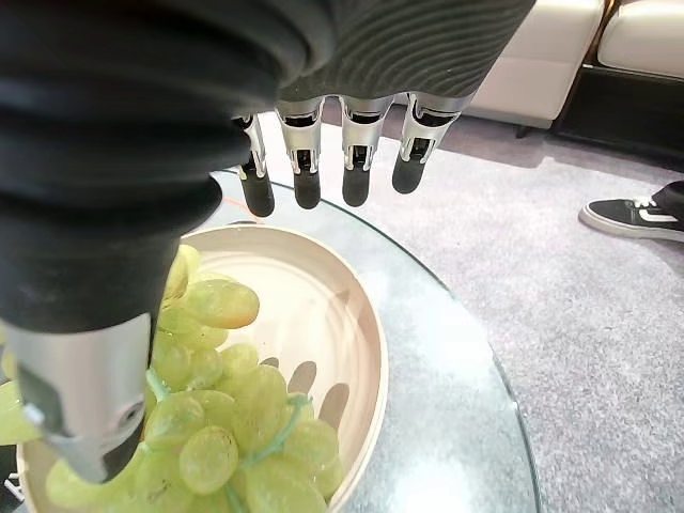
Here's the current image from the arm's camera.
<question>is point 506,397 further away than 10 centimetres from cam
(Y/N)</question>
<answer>Y.</answer>
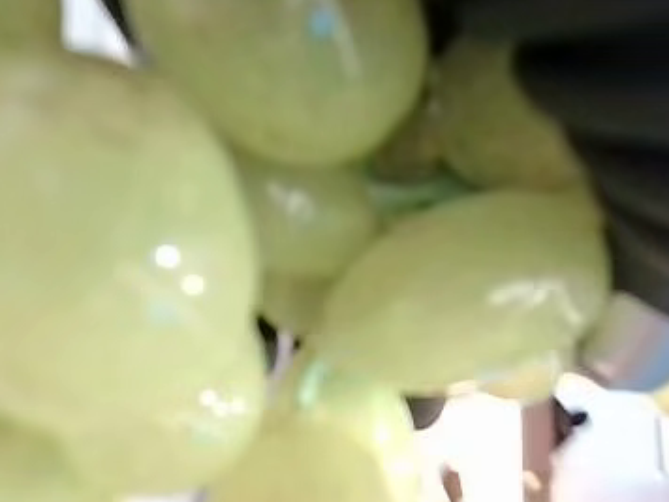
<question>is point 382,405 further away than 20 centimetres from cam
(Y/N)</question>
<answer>N.</answer>
